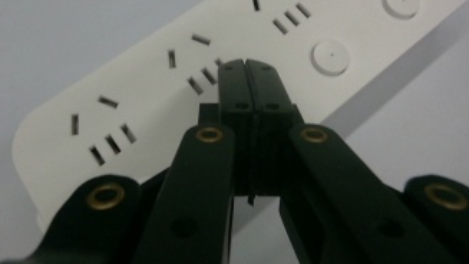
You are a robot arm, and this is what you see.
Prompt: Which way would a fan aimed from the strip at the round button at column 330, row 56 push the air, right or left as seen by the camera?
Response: right

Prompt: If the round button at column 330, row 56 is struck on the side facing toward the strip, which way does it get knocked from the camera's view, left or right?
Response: right

